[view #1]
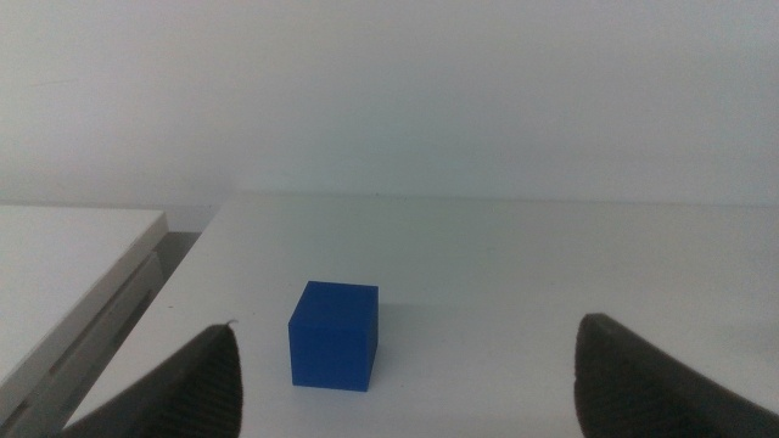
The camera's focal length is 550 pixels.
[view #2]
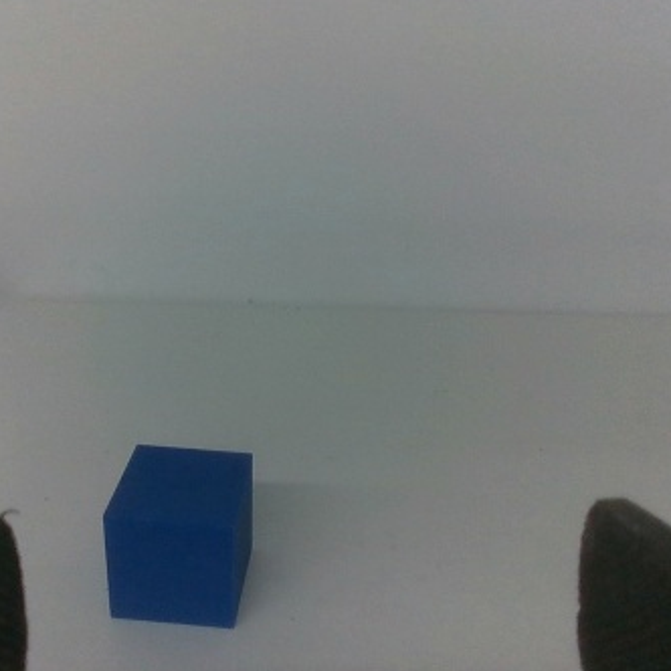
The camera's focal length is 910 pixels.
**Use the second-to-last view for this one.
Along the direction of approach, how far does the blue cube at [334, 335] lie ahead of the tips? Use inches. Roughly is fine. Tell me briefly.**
Looks like 8 inches.

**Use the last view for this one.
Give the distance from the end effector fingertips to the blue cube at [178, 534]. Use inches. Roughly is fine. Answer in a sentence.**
I'd put it at 9 inches.

